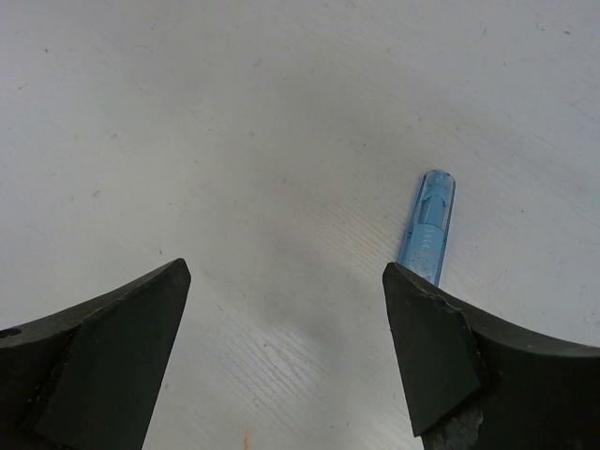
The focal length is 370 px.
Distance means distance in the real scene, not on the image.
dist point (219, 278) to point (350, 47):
7 inches
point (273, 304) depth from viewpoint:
10 inches
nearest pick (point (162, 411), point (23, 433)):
point (23, 433)
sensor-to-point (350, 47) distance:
10 inches
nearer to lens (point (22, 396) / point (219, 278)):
point (22, 396)
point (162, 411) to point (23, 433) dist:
8 inches
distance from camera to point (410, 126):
10 inches
